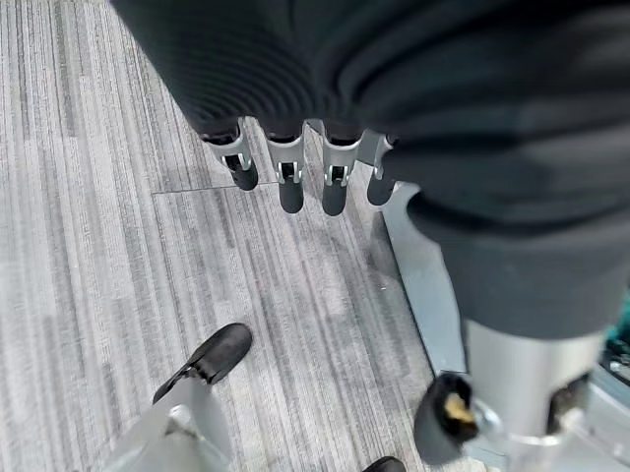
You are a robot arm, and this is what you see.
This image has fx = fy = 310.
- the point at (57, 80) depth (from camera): 0.532 meters.
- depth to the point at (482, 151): 0.050 meters.
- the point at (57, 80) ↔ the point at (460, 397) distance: 0.756 meters.
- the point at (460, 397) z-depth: 0.193 meters.
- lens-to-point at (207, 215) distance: 0.557 meters.
